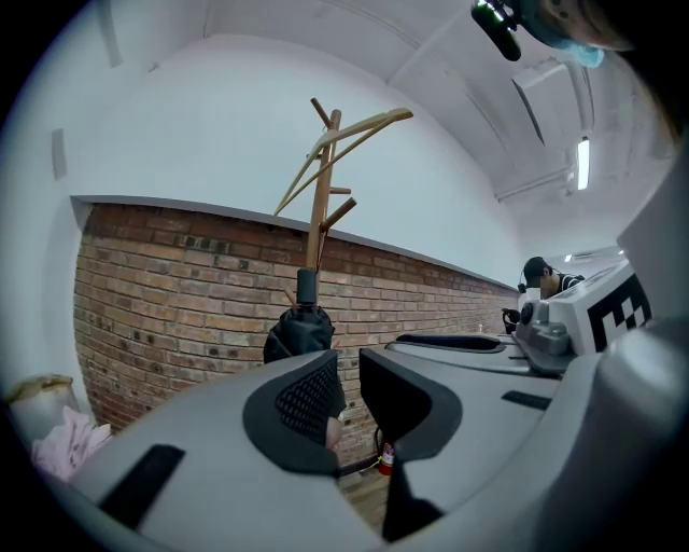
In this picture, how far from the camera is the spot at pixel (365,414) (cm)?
around 73.7 cm
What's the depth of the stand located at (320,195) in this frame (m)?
around 0.336 m
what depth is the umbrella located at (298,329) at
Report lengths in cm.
around 22.5 cm
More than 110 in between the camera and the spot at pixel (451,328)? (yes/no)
no
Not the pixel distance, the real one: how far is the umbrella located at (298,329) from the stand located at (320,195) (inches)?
around 10.9 in
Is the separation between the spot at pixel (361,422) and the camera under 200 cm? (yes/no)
yes
